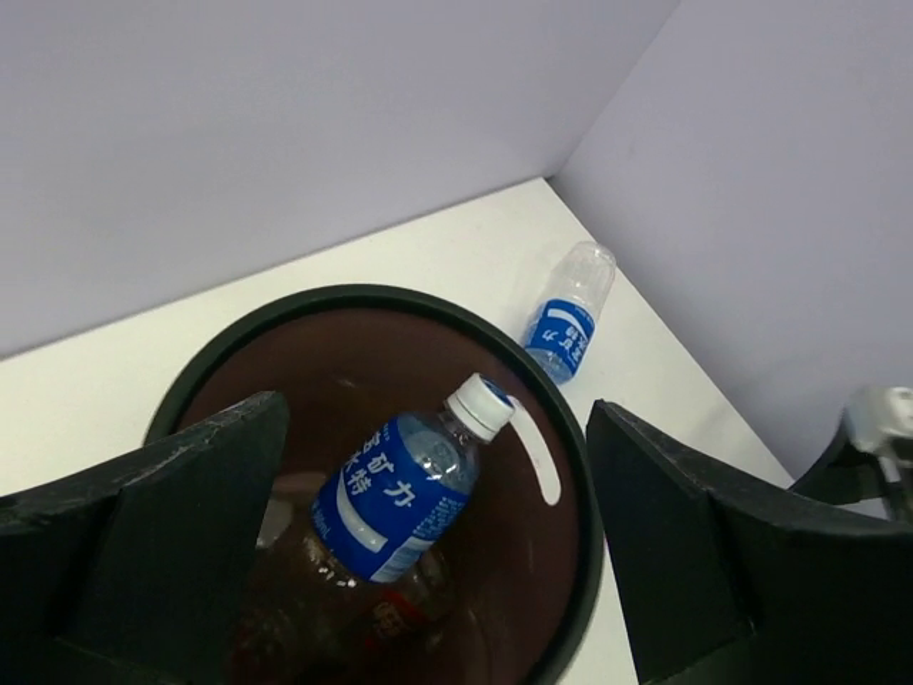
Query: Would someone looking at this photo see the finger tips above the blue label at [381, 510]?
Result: Yes.
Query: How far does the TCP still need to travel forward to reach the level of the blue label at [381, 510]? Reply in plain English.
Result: The forward offset of the blue label at [381, 510] from the gripper's fingertips along the gripper's pointing direction is 2.9 cm.
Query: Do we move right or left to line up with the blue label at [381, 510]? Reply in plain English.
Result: To line up with the blue label at [381, 510], the gripper must shift left.
